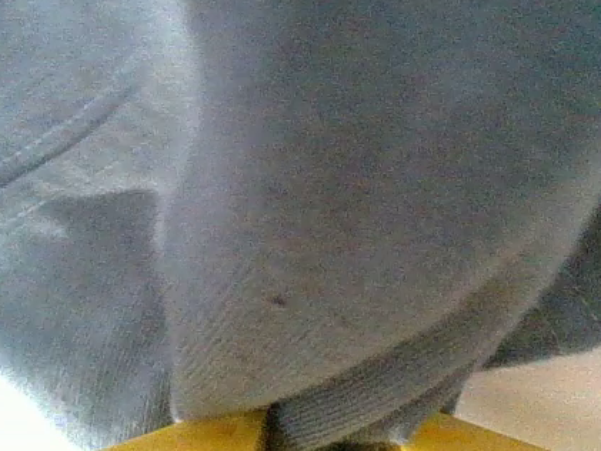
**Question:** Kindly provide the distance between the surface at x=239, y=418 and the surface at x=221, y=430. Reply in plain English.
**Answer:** Just about 0.004 m.

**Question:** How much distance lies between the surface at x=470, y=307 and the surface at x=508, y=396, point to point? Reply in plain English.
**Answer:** Roughly 0.025 m in a straight line.

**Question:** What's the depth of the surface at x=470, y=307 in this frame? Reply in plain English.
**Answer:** It's about 0.081 m away.

